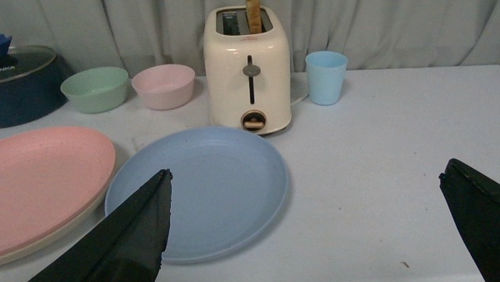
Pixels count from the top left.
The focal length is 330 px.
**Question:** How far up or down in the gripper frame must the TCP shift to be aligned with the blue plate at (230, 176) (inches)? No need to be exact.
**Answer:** Down 10 in.

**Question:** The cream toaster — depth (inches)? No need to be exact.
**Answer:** 19 in.

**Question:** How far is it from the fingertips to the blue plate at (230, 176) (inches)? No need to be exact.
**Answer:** 15 in.

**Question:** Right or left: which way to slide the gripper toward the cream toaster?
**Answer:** Left.

